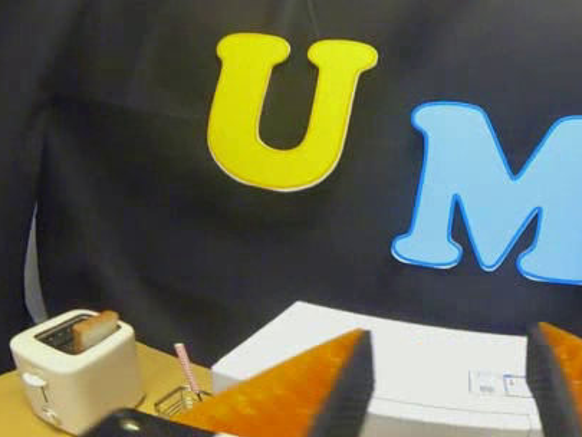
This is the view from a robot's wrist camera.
depth from camera for the surface at 548,58
(Unit: inches) Answer: 24.1 inches.
How far back from the lens is the surface at 203,45? (Unit: inches) Answer: 33.5 inches.
The surface at 153,380 is how far from the camera? (Unit: inches) Answer: 33.0 inches.
